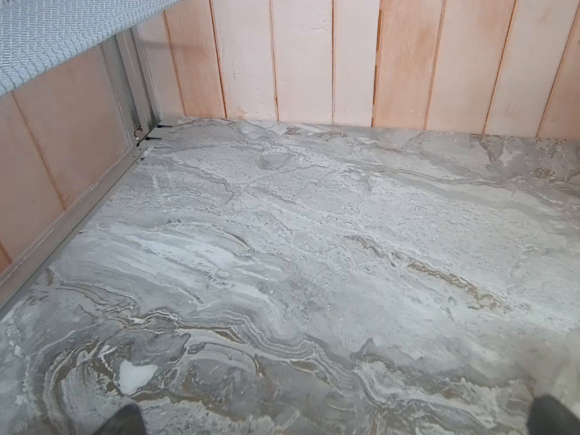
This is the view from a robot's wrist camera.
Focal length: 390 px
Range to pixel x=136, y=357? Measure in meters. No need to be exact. I'd say 0.24 m.
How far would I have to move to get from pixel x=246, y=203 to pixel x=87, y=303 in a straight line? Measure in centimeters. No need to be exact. Around 13 cm.
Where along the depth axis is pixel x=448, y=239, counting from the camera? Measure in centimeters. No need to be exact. It's roughly 29 cm from the lens.
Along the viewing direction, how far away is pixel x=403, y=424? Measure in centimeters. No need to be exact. About 20 cm.
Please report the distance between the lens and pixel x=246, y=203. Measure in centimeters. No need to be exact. It's 34 cm away.
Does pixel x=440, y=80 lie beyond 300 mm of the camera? yes
